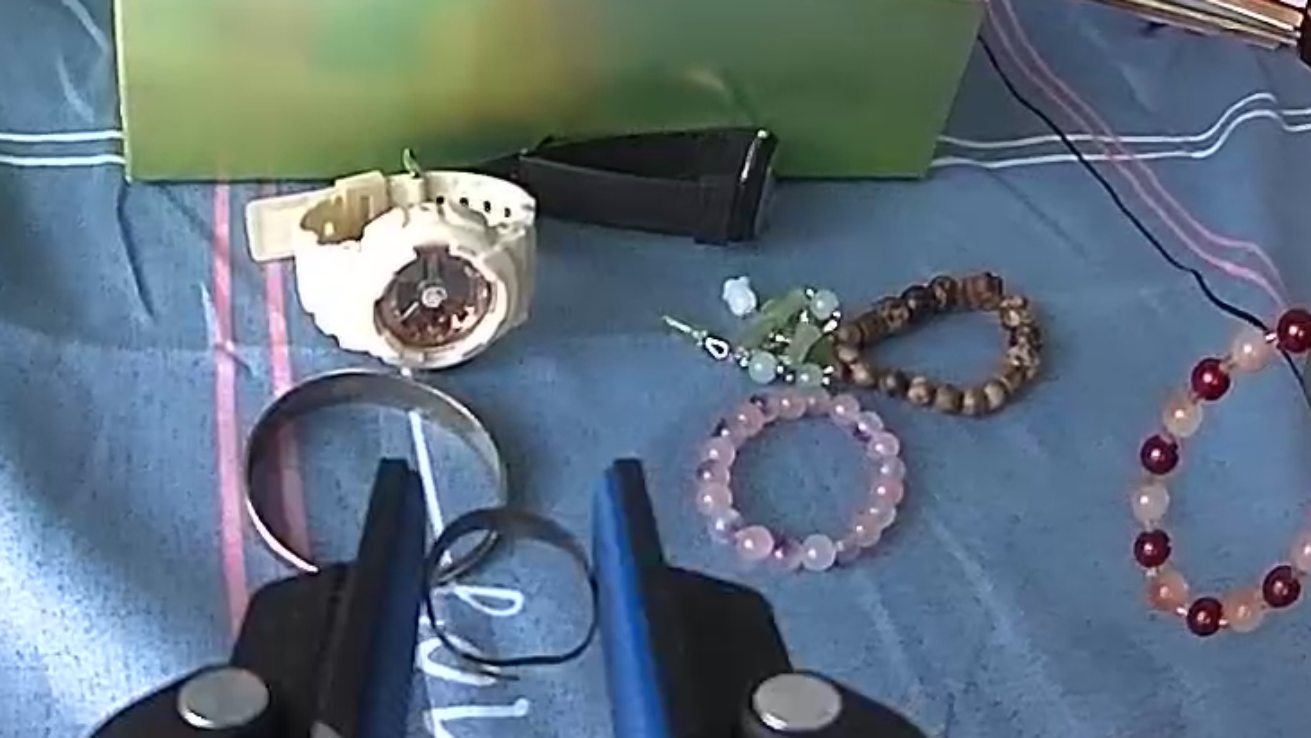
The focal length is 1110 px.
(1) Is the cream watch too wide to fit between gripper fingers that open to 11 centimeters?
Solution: nope
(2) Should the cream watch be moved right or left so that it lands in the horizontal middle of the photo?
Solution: right
